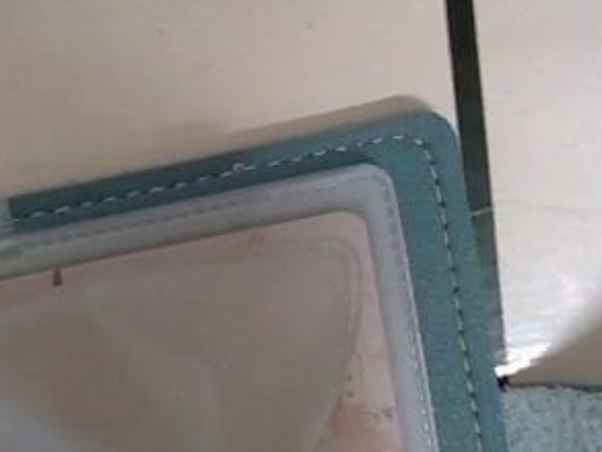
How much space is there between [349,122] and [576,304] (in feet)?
0.138

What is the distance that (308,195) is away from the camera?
0.104 metres

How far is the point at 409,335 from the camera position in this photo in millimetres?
109

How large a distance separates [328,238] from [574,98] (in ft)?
0.128

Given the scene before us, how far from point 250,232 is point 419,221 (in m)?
0.023

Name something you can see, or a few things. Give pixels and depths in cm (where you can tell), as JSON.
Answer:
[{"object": "clear plastic sleeve", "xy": [209, 347]}, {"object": "white tiled tabletop", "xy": [106, 17], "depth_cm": 10.0}]

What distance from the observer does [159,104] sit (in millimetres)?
104

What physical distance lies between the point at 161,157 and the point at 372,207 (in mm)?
28

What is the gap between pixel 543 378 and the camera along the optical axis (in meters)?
0.120

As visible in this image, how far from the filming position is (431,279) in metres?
0.110

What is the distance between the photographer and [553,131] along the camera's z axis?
11.2 centimetres

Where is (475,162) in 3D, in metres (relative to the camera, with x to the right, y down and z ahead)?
(0.023, -0.009, 0.112)

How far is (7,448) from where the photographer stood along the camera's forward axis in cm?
10.1

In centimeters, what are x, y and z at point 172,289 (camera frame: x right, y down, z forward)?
(-1.6, 0.8, 10.1)

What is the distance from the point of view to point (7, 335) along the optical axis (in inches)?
3.90
